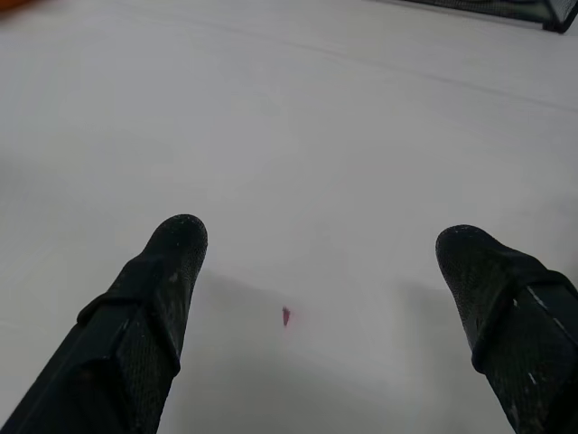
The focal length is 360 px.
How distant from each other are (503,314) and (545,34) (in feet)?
1.45

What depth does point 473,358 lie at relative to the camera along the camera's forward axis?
0.268 ft

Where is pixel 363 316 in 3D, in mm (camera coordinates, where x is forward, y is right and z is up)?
(131, 29, -36)

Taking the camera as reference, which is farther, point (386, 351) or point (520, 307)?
point (386, 351)

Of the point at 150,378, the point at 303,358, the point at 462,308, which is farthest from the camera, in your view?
the point at 303,358

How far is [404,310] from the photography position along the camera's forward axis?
130 millimetres

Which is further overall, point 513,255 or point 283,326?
point 283,326

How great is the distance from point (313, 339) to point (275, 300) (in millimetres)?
20

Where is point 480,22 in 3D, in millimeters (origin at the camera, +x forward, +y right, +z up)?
(392, 217, 216)

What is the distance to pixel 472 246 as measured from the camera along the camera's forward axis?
0.09 meters

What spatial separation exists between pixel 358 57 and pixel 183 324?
28.0 centimetres

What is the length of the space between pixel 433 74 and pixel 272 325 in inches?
9.95

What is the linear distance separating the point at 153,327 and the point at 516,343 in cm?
7.0

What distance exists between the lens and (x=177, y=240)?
87mm

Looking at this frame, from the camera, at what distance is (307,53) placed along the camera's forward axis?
29.6cm

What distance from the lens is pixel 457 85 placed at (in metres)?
0.27

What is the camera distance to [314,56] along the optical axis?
0.959ft

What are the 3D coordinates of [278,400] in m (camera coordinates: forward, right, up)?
(0.107, -0.002, -0.055)

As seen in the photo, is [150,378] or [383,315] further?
[383,315]

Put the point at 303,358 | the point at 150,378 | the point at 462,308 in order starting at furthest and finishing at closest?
the point at 303,358 → the point at 462,308 → the point at 150,378

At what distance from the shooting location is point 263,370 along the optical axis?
0.11 metres

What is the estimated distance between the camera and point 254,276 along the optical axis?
13.8 cm

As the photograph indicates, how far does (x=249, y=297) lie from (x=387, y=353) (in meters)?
0.05
